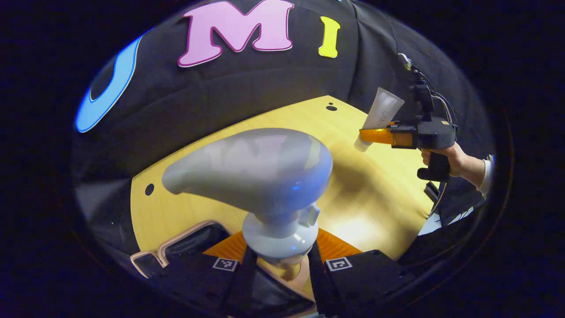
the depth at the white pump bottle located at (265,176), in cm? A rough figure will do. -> 4 cm
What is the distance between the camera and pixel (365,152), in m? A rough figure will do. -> 0.41 m
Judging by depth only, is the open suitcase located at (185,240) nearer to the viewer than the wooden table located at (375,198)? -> yes
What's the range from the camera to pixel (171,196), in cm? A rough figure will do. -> 31 cm
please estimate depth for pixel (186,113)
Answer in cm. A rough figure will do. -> 32 cm
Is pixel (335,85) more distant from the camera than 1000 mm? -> no
